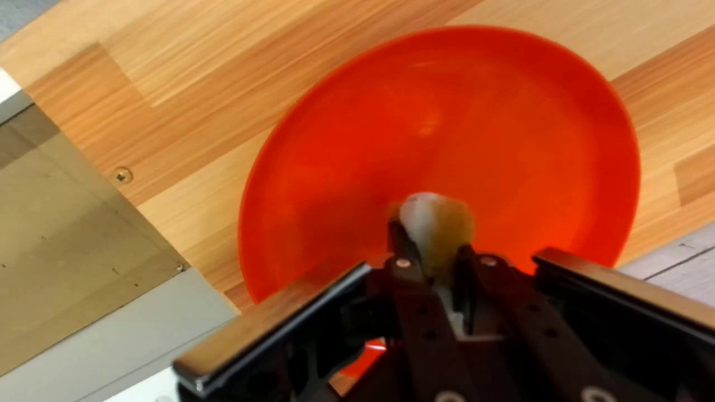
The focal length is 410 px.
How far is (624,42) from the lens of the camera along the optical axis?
0.575ft

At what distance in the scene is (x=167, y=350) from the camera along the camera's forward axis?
0.23 m

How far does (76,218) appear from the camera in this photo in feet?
0.90

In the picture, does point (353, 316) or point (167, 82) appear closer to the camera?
point (353, 316)

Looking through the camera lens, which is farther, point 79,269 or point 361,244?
point 79,269

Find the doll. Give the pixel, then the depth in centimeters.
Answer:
(435, 225), 15.2 centimeters

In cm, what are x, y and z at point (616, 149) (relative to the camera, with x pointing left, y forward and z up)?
(-11.2, 17.8, 2.3)

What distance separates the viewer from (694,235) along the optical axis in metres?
0.23

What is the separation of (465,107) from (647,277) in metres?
0.15

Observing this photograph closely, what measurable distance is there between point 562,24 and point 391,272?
12.9cm

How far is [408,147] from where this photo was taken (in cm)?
18.2

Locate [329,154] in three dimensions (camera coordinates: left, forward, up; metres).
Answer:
(0.013, 0.177, 0.021)

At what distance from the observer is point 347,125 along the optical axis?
0.17 meters

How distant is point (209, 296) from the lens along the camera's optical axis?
0.858 feet

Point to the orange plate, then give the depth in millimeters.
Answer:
[530, 111], 177 millimeters

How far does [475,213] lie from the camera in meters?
0.20

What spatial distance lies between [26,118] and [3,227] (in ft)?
0.28

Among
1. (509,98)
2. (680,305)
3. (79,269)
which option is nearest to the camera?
(680,305)

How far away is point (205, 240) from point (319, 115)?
0.08 meters
